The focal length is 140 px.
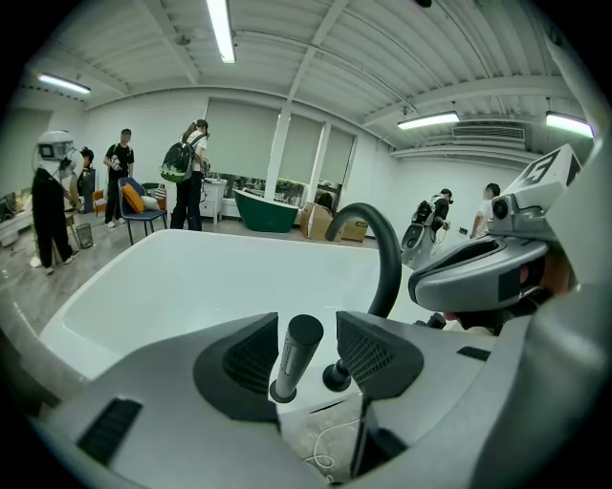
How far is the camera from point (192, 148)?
1.191m

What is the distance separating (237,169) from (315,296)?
294.0 centimetres

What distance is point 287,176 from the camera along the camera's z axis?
2.960m

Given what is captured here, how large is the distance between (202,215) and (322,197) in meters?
2.630

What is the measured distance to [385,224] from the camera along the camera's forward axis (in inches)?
6.21

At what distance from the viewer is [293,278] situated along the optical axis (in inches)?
31.01

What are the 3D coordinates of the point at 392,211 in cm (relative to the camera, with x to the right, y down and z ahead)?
(242.1, -92.0, 371.3)

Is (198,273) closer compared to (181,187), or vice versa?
(198,273)

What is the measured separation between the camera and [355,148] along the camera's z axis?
3006mm

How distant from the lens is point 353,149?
10.032 feet

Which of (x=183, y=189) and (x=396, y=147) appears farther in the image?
(x=396, y=147)

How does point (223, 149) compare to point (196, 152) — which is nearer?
point (196, 152)

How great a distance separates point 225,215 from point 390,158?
4.367 metres

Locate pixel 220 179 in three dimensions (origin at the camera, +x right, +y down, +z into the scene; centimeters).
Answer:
(-178.8, -134.2, 258.3)

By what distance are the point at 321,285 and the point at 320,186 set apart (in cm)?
301.6

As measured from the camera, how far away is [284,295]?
2.504ft

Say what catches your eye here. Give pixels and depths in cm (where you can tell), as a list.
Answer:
- small black fitting [334,374]
- green tub [268,209]: 231.3 cm

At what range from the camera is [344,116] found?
2408 mm
